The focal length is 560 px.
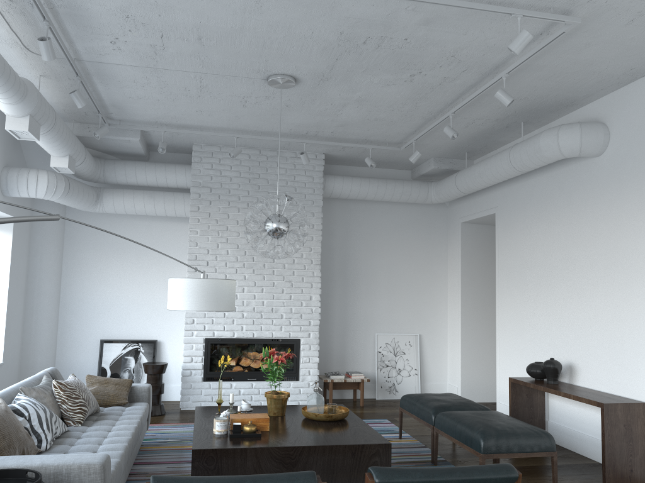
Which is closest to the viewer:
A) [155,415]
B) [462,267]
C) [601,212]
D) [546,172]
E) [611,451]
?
[611,451]

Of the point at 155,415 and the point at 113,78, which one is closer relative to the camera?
the point at 113,78

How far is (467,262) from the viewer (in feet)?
25.3

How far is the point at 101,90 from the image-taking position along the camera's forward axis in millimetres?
5165

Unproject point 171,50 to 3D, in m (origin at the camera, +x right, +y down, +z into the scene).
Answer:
(-1.16, -1.47, 4.28)

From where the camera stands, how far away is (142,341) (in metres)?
7.07

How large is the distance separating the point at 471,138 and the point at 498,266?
5.15 ft

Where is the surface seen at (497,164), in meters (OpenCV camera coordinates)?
(1.86, -0.82, 5.93)

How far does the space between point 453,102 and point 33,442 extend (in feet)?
14.2

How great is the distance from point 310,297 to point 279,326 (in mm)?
525

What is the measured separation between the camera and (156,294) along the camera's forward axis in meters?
7.20

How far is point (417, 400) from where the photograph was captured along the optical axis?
5131 millimetres

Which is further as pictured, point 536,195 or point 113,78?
point 536,195

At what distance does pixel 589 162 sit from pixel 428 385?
395 centimetres

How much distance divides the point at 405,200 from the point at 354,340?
2.05m

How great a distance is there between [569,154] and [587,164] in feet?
0.94

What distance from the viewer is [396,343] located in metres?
7.76

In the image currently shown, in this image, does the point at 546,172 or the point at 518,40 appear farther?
the point at 546,172

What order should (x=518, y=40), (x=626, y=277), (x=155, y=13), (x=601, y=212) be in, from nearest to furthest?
(x=518, y=40), (x=155, y=13), (x=626, y=277), (x=601, y=212)

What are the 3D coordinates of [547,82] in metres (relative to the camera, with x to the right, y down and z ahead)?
(1.91, -1.35, 4.73)

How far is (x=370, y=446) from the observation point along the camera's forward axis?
146 inches

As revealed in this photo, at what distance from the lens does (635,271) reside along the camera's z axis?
4543 mm

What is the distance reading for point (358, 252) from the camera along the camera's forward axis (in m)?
7.81
